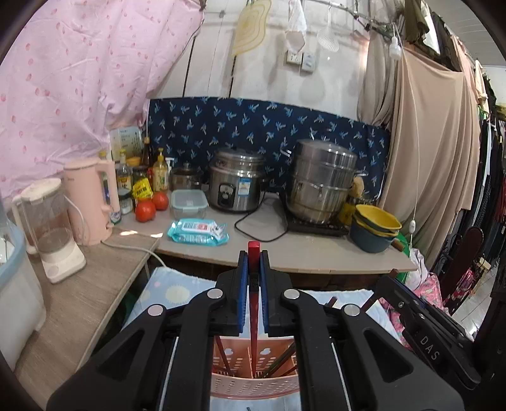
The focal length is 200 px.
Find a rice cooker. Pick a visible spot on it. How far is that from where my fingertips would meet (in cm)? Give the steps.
Where the fingertips would meet: at (253, 255), depth ≈ 13.1 cm
Rice cooker: at (237, 180), depth ≈ 79.0 cm
Ahead = object depth - fingertip depth = 79.0 - 13.1 = 65.9 cm
Right of the fingertips ≈ -6.5 cm
Down from the fingertips ≈ -13.5 cm
Total distance = √(ahead² + right² + down²) = √(65.9² + (-6.5)² + (-13.5)²) = 67.6 cm
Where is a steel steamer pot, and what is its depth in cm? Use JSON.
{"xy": [323, 180], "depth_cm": 70.1}
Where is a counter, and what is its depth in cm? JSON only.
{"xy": [316, 250], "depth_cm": 69.0}
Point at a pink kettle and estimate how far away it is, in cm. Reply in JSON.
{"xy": [92, 202], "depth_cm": 41.2}
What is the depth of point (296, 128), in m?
0.969
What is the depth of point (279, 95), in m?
1.007
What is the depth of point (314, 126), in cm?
96.3
